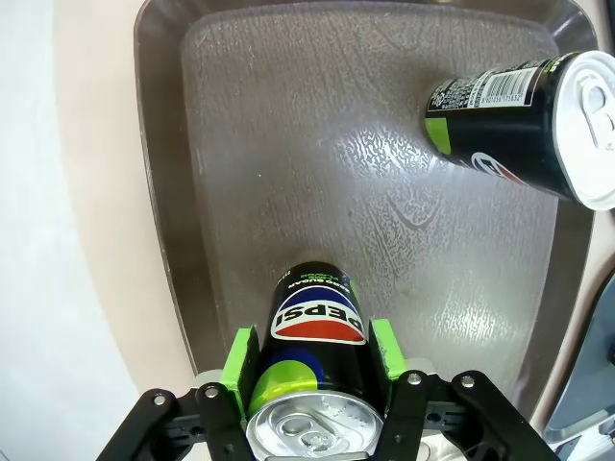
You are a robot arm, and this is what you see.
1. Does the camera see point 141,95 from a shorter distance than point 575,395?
Yes.
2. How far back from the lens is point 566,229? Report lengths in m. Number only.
0.207
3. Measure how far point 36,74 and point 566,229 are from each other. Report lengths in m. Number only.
0.401
